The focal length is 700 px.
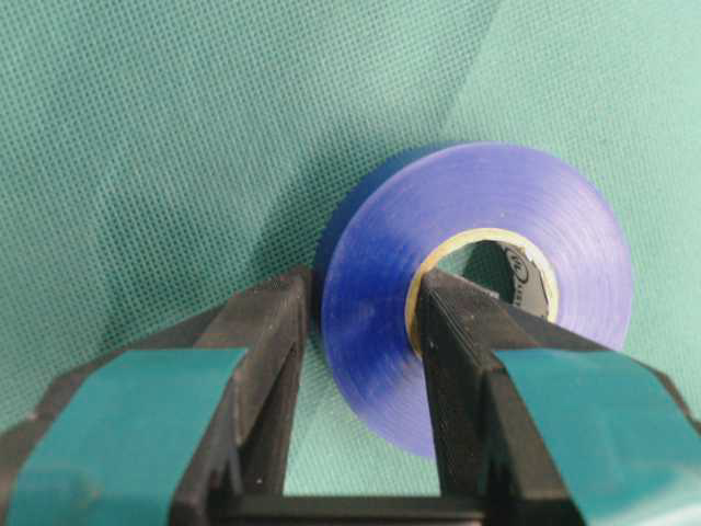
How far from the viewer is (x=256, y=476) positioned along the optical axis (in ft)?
0.41

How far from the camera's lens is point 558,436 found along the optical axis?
7.5 centimetres

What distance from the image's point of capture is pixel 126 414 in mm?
79

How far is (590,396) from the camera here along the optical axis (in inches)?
3.29

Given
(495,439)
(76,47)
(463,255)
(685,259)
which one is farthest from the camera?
(685,259)

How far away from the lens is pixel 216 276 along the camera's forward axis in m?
0.16

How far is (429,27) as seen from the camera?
0.509 ft

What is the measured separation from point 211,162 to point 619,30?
102 mm

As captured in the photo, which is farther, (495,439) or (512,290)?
(512,290)

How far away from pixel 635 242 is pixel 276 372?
0.11 m

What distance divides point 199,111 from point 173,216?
2.3cm

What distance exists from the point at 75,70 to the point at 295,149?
0.05 meters

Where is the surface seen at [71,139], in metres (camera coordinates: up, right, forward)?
(0.024, -0.055, 0.142)

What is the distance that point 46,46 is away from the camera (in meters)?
0.14

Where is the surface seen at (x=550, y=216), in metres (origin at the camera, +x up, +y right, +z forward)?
(0.009, 0.044, 0.145)

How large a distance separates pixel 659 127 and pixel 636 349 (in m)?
0.06

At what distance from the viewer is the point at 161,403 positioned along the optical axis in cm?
8.2

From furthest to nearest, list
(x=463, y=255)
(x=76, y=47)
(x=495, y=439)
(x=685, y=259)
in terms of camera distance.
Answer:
(x=685, y=259), (x=463, y=255), (x=76, y=47), (x=495, y=439)

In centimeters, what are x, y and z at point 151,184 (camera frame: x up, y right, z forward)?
(1.6, -4.0, 14.8)

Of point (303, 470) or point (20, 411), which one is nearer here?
point (20, 411)

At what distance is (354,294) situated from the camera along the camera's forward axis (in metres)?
0.14

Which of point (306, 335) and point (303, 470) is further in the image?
point (303, 470)

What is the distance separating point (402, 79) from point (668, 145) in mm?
73
